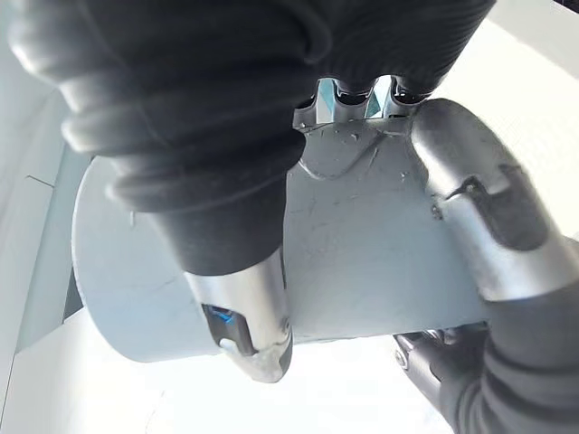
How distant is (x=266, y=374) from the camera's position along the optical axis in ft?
0.293

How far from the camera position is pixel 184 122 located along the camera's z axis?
5.0 cm

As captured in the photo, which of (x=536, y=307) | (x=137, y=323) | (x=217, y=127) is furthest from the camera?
(x=137, y=323)

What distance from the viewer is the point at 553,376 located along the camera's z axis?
0.070m

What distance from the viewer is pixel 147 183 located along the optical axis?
0.057 meters

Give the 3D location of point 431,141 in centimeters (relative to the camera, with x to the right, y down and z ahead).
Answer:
(4.6, -2.7, 8.5)

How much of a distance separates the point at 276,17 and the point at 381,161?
0.186ft

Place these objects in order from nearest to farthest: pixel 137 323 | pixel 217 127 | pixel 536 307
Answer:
pixel 217 127
pixel 536 307
pixel 137 323

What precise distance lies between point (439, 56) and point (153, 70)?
6.8cm

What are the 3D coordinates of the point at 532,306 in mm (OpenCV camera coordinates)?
(70, 22, 76)

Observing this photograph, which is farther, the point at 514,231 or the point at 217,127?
the point at 514,231

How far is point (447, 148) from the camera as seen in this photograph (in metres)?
0.082

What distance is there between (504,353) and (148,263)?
0.388ft

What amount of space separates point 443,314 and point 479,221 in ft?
0.111

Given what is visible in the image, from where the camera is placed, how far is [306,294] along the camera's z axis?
0.091 m

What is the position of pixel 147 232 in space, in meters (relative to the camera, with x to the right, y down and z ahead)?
(-0.047, 0.001, 0.094)

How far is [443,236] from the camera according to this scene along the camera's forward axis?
9.0 centimetres

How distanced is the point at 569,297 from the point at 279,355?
8.1 centimetres

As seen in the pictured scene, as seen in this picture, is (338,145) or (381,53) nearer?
(381,53)

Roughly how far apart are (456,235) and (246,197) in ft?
0.225

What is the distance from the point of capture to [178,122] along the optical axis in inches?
1.97

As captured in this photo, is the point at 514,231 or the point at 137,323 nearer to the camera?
the point at 514,231

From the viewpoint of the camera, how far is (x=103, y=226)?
0.304 feet
